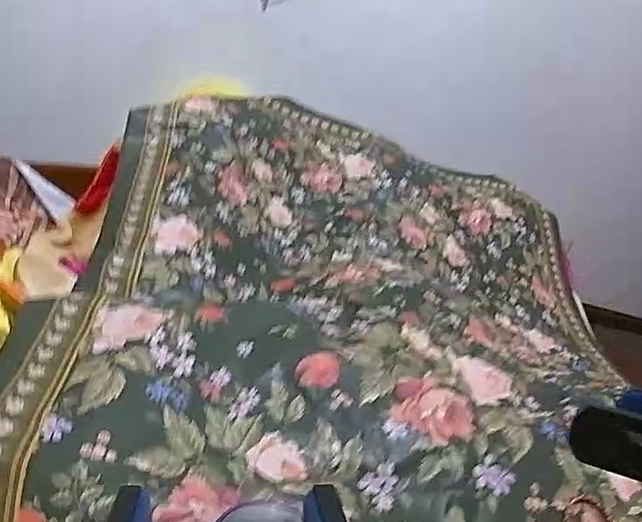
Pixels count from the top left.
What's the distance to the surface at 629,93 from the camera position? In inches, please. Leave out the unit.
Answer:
64.5
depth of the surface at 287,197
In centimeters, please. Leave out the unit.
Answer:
73.9
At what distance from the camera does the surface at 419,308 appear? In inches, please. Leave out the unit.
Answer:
20.2
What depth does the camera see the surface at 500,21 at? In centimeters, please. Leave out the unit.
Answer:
148.6
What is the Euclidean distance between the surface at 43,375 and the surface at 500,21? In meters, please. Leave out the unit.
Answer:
1.605
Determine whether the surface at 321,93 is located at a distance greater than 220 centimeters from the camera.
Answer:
no
